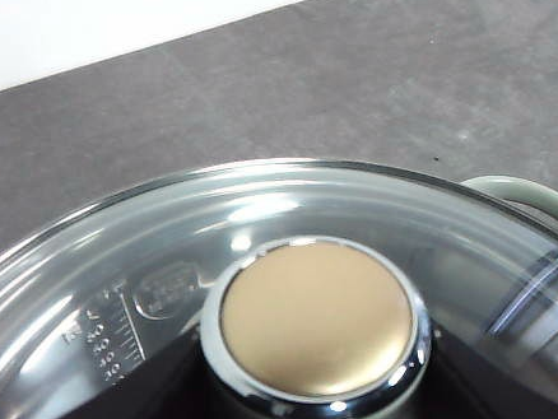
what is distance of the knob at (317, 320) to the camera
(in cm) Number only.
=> 10
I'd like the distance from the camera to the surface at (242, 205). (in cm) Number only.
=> 19
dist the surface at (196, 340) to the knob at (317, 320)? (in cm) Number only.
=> 3
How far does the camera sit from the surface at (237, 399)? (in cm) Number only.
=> 9
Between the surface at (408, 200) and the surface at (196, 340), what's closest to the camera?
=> surface at (196, 340)
